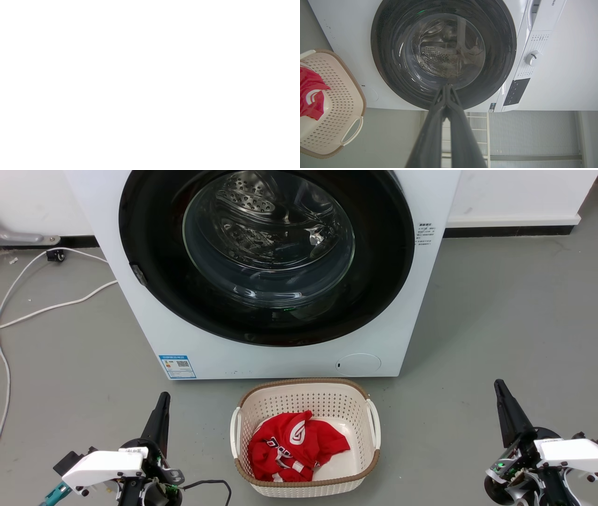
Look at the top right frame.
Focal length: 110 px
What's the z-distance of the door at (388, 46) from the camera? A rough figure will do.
39 centimeters.
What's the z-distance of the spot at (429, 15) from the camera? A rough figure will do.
36 centimeters.
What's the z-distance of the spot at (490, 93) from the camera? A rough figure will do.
45 centimeters.
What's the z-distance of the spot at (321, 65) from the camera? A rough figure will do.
36 centimeters.
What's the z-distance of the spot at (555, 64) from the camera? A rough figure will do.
46 centimeters.
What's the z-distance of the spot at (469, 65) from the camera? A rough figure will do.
47 centimeters.
